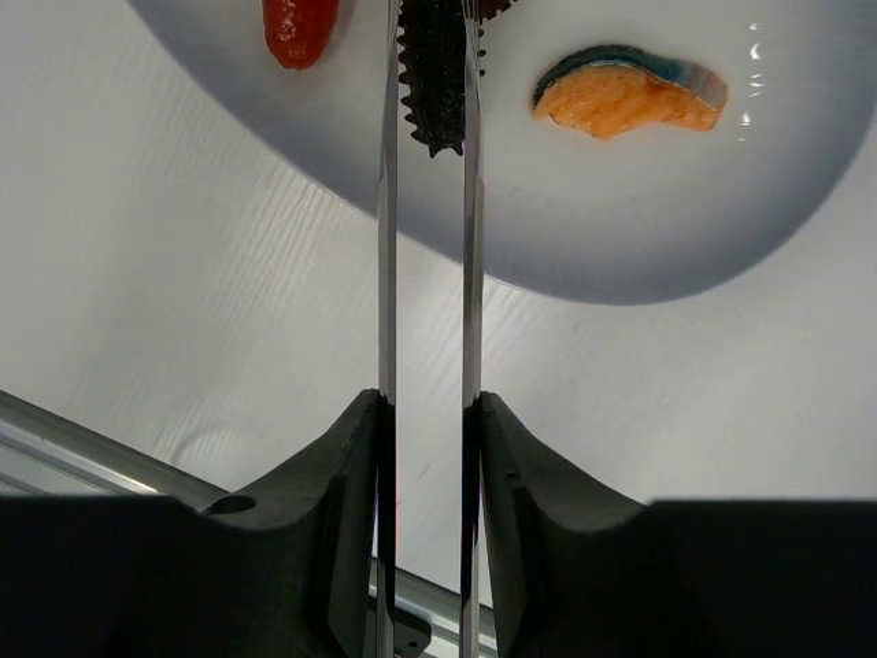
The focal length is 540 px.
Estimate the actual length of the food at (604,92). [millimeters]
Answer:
about 79 millimeters
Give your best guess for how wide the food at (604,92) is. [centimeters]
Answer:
about 3.2 centimeters
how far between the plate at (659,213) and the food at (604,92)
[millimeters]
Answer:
about 59 millimeters
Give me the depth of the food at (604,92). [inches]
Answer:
about 8.5 inches
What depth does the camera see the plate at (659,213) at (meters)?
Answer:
about 0.239 meters
